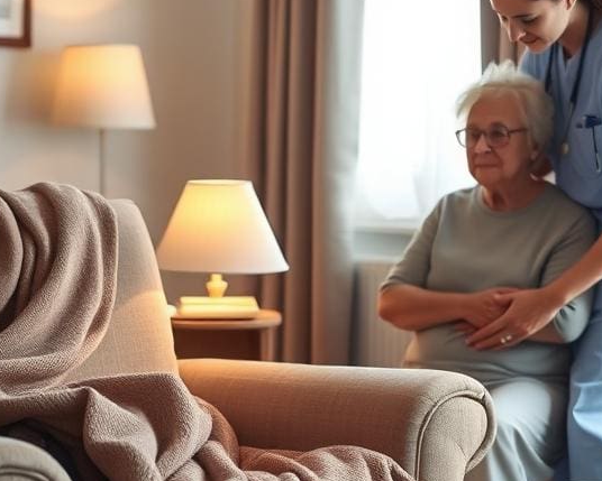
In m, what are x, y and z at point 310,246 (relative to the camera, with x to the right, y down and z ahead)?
(0.03, 0.02, 4.43)

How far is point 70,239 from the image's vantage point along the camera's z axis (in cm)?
253

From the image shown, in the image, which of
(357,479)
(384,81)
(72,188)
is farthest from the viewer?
(384,81)

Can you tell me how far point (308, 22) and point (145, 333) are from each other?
6.62 ft

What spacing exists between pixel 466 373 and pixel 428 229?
333mm

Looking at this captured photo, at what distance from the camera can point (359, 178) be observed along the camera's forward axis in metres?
4.51

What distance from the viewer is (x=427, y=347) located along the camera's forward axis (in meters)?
3.00

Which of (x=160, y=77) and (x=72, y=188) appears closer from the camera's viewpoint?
(x=72, y=188)

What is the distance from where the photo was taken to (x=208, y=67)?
5.07 metres

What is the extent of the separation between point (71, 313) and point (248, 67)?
8.01 feet

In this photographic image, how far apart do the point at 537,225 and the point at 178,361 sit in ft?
2.59

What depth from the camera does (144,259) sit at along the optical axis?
270 centimetres

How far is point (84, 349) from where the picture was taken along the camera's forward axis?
2486 mm

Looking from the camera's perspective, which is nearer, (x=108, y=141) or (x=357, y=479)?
(x=357, y=479)

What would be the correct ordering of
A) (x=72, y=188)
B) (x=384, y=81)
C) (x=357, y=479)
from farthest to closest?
(x=384, y=81), (x=72, y=188), (x=357, y=479)

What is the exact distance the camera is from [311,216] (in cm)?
443

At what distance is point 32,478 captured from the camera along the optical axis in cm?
184

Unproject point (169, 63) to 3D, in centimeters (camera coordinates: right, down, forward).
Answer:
(-46, -62, 500)

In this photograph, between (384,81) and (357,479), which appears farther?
(384,81)

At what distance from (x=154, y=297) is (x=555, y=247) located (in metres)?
0.83

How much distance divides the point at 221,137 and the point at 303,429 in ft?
8.98

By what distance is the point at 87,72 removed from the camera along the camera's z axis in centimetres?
455

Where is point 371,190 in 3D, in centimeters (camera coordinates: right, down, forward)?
(22, -16, 447)
